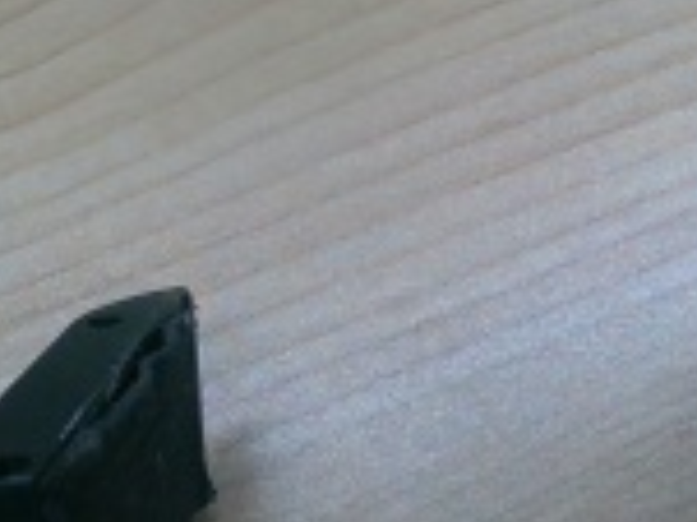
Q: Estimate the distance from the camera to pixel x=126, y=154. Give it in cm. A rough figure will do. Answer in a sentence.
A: The depth is 13 centimetres.
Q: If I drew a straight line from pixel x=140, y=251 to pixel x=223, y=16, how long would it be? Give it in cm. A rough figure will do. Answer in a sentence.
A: I'd say 4 centimetres.
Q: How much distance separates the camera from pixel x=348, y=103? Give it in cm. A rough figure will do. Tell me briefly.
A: Looks like 14 centimetres.
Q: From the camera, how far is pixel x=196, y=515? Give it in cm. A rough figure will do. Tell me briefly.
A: 11 centimetres or so.
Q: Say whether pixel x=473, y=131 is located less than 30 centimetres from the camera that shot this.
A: Yes.
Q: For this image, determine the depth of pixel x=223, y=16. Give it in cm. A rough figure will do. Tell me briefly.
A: Depth: 15 centimetres.
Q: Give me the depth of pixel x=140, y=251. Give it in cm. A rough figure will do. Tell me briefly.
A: Roughly 12 centimetres from the viewpoint.
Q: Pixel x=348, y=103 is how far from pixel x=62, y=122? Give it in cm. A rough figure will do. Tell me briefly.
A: Roughly 4 centimetres in a straight line.
